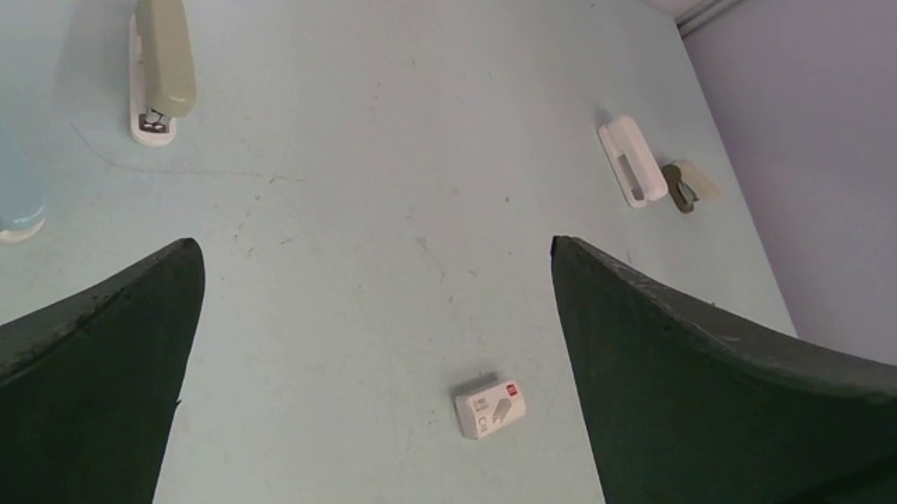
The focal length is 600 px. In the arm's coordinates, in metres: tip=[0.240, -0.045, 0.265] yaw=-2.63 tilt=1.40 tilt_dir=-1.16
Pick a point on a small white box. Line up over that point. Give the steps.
Small white box: at (491, 408)
Where the gripper would land: (143, 391)
Gap right in the picture ≈ 0.249 m
Gap up in the picture ≈ 0.006 m, after correcting for the viewing angle (in raw pixels, the point is below the landing spot)
Picture right, in the arm's axes = (cos(yaw), sin(yaw)) = (cos(-2.63), sin(-2.63)) = (-0.872, -0.490)
Picture up, in the arm's axes = (-sin(yaw), cos(yaw)) = (0.490, -0.872)
Move = gap right · picture right + gap up · picture up = 0.249 · (-0.872, -0.490) + 0.006 · (0.490, -0.872) = (-0.214, -0.127) m
New position = tip + move = (0.240, -0.045) + (-0.214, -0.127) = (0.026, -0.172) m
Length of the move = √((-0.214)² + (-0.127)²) = 0.249 m
Lined up to begin with (within 0.02 m)? 0.249 ≥ 0.02, so no
